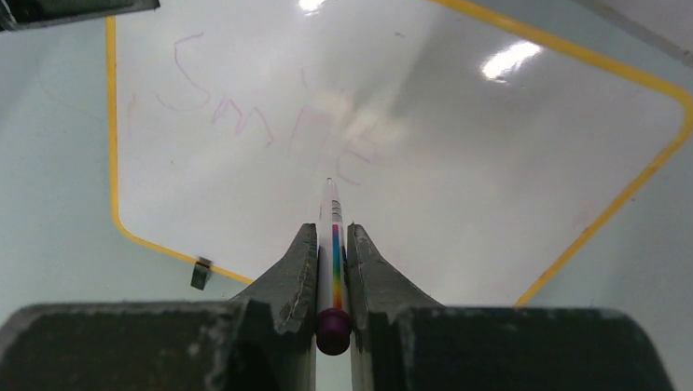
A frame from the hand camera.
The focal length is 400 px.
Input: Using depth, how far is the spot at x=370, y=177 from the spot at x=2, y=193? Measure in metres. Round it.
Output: About 0.36 m
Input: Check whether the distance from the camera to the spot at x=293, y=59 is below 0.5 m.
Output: Yes
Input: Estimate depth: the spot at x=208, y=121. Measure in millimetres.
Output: About 275 mm
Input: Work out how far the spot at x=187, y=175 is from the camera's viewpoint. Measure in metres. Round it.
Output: About 0.30 m
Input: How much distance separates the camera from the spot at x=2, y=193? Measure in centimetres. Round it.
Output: About 38 cm
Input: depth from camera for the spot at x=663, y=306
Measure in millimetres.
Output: About 433 mm
